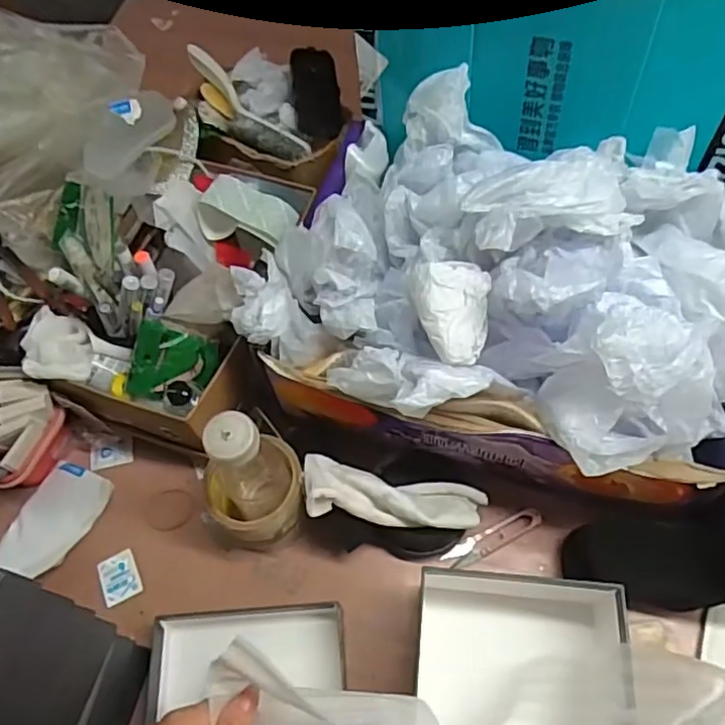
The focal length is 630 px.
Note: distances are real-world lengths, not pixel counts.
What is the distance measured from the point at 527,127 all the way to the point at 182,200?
349mm

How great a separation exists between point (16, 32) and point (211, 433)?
1.764ft

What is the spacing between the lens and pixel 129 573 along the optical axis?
60.3cm

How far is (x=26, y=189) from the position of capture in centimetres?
64.6

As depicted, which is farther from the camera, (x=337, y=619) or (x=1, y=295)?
(x=1, y=295)

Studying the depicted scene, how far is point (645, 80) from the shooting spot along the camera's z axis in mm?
515

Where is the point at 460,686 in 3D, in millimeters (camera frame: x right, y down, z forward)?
(82, 270, 522)

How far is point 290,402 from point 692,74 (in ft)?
1.463

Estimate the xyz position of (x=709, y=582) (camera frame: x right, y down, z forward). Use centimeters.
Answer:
(29.0, 18.4, 52.3)

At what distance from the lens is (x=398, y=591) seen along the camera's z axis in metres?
0.570

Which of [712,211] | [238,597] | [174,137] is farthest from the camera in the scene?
[174,137]

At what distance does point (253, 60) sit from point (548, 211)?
1.482 ft

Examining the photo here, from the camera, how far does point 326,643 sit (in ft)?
1.769

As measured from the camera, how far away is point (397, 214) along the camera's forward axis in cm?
54.4

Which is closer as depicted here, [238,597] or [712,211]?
[712,211]

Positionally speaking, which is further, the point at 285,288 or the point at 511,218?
the point at 285,288

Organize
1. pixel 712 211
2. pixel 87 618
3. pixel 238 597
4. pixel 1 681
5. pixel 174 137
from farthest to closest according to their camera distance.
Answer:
pixel 174 137
pixel 238 597
pixel 712 211
pixel 87 618
pixel 1 681

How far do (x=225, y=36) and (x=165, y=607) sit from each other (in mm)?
885

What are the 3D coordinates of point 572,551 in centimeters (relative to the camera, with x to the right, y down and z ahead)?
(19.4, 17.6, 58.0)

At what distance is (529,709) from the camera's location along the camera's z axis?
50.4 centimetres

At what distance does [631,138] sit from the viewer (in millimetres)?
558

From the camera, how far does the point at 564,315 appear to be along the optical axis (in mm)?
476

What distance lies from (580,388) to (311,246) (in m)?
0.240
